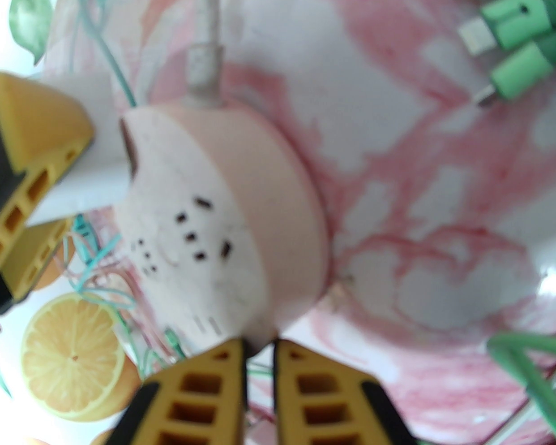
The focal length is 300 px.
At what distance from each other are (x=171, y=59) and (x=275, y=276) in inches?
3.74

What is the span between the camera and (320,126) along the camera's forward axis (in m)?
0.08

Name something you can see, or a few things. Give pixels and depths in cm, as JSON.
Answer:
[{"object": "plug", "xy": [82, 188], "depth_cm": 7.6}, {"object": "socket", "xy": [225, 215], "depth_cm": 7.4}]

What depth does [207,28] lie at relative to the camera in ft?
0.22

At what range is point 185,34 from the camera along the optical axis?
93 millimetres

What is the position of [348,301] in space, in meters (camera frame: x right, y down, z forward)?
(0.023, 0.026, 0.095)

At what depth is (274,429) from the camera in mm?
183

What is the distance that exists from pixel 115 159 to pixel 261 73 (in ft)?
0.17

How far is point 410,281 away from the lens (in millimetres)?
77

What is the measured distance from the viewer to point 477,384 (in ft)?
0.23

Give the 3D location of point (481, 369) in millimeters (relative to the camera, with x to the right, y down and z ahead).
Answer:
(67, 48, 68)

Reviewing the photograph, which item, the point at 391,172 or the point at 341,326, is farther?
the point at 341,326

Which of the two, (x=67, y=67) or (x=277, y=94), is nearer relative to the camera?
(x=277, y=94)

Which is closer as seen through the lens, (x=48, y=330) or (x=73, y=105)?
(x=73, y=105)

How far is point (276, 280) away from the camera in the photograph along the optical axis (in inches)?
3.05

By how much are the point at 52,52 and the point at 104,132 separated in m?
0.34

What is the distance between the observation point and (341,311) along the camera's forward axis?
99mm

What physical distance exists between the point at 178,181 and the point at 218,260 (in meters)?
0.02
